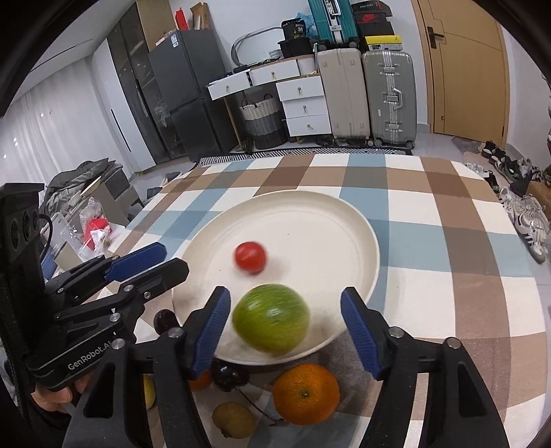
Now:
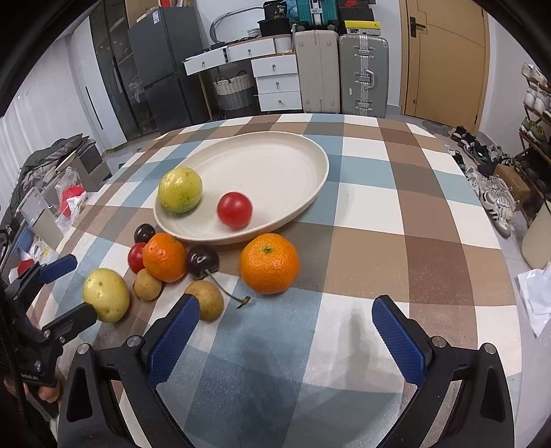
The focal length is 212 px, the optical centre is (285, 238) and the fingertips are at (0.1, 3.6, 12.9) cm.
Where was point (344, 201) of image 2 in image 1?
[393, 296]
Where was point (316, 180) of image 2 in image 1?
[364, 269]
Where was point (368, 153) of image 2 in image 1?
[418, 216]
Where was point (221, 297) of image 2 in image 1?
[252, 416]
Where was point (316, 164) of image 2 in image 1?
[362, 243]
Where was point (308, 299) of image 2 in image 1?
[349, 423]
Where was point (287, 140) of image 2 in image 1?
[323, 203]
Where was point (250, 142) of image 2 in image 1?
[280, 202]
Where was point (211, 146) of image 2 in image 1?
[235, 207]
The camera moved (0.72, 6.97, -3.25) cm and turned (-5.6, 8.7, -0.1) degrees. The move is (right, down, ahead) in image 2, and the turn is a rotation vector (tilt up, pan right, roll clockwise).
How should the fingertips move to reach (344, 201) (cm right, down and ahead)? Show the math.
Match in image 1: (393, 296)
Lens distortion: too large to triangulate
Depth ~ 20.4 cm
Right of the camera ~ 5.9 cm
Down from the camera ~ -3.7 cm
Offset = (right, down, depth) - fingertips = (5.9, -3.7, 20.4) - (0.1, 3.6, 12.9) = (5.8, -7.3, 7.5) cm
Would the fingertips close on that exact spot? no
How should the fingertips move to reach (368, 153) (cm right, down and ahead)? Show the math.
Match in image 1: (418, 216)
Lens distortion: too large to triangulate
Depth ~ 25.9 cm
Right of the camera ~ 11.4 cm
Down from the camera ~ -11.7 cm
Offset = (right, down, depth) - fingertips = (11.4, -11.7, 25.9) - (0.1, 3.6, 12.9) = (11.3, -15.3, 13.0) cm
Would the fingertips close on that exact spot? no
